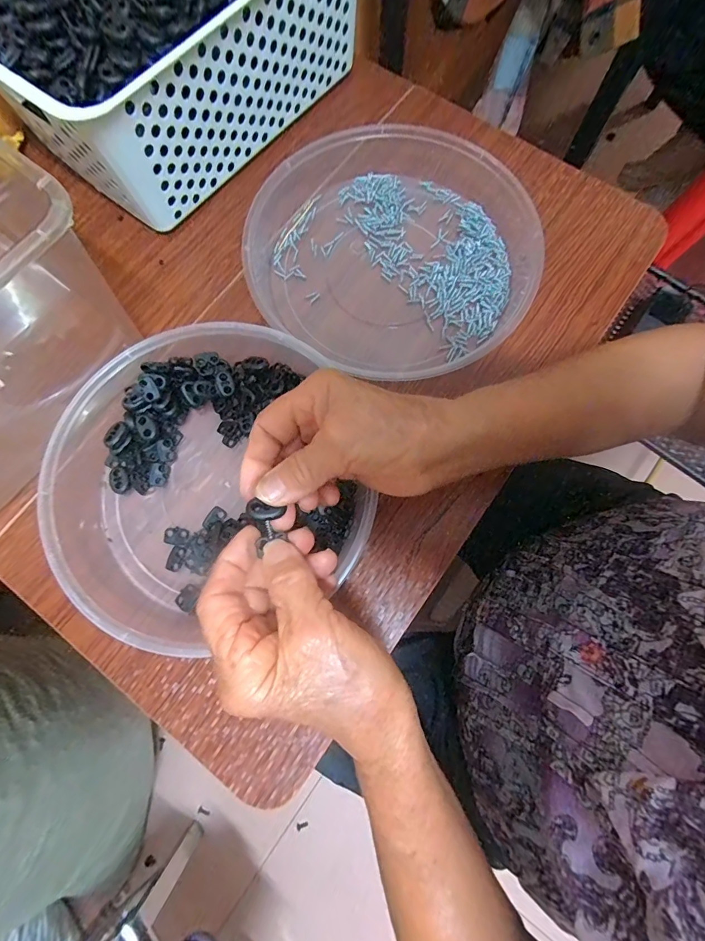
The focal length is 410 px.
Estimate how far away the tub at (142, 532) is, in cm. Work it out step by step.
Endpoints: (36, 493), (376, 495)
Physical size ≈ 24.6 cm
Size in the image = √((376 - 36)² + (495 - 493)²) = 340 px
Distance from the camera = focal length × physical size / size in the image = 410 × 24.6 / 340 = 29.7 cm
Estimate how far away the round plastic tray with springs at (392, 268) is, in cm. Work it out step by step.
Endpoints: (241, 253), (544, 253)
Physical size ≈ 25.5 cm
Size in the image = 544 - 241 = 303 px
Distance from the camera = focal length × physical size / size in the image = 410 × 25.5 / 303 = 34.5 cm
